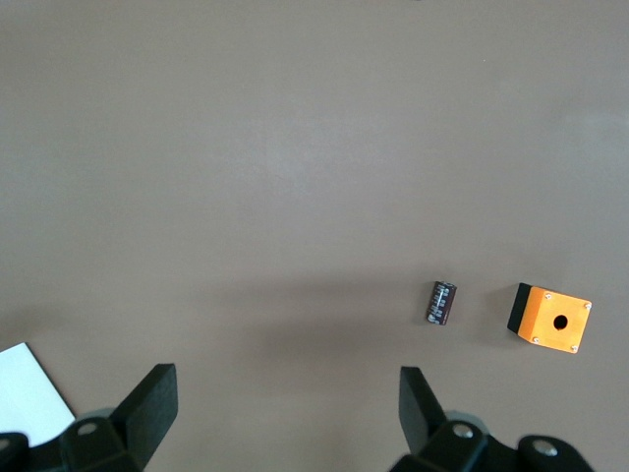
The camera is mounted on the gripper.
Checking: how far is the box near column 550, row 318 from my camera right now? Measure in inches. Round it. approximately 21 in
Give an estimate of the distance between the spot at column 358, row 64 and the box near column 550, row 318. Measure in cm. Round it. approximately 46 cm
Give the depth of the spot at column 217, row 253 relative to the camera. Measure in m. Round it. approximately 0.58 m
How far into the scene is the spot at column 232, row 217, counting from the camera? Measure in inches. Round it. approximately 23 in
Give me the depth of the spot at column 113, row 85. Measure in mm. approximately 553 mm
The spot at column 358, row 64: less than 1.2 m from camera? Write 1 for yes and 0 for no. 1
